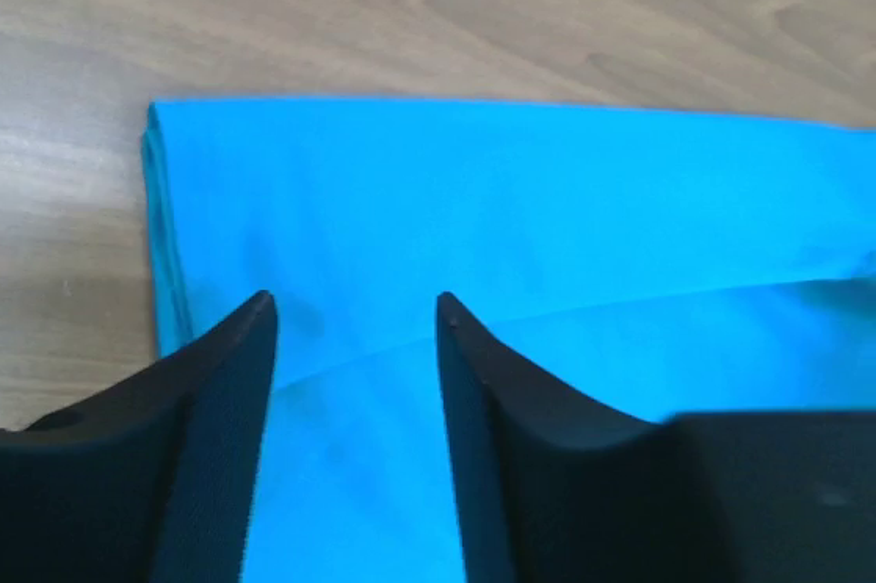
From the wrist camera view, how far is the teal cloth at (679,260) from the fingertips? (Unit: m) About 0.249 m from the teal cloth at (679,260).
